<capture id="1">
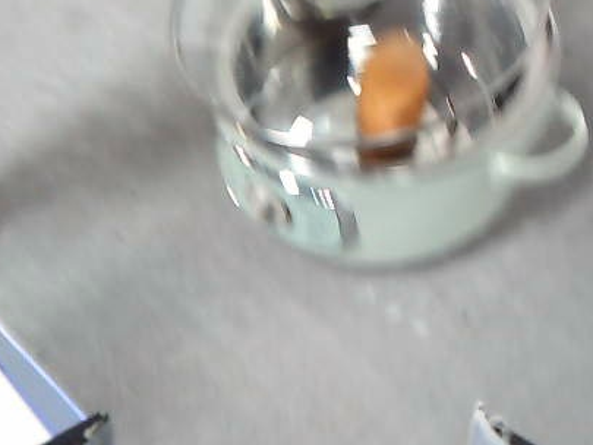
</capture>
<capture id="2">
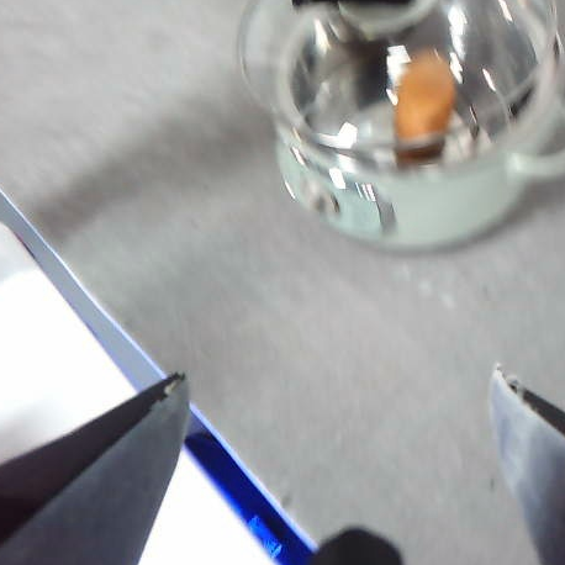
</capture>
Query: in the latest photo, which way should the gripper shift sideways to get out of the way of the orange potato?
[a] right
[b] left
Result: [b] left
